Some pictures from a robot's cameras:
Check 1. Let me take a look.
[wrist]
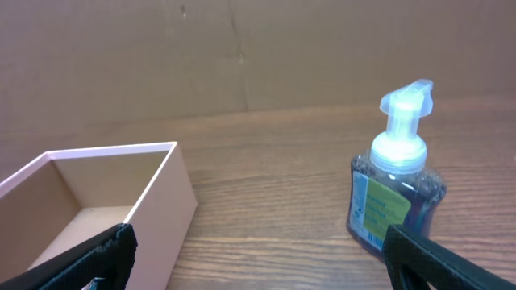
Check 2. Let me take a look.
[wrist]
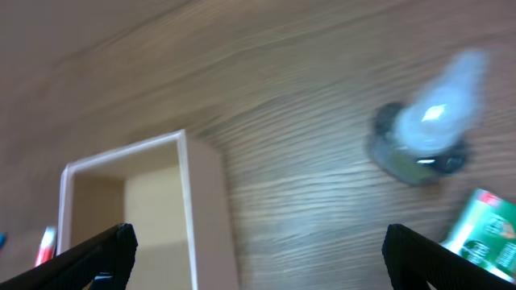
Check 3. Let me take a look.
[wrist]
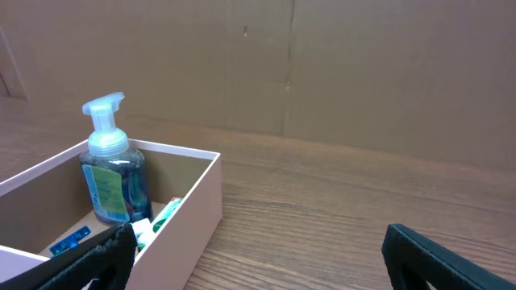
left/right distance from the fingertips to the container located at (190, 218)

6.6 cm left

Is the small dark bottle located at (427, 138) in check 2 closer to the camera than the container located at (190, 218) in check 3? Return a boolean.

false

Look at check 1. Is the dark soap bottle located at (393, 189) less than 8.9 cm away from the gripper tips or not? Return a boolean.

false

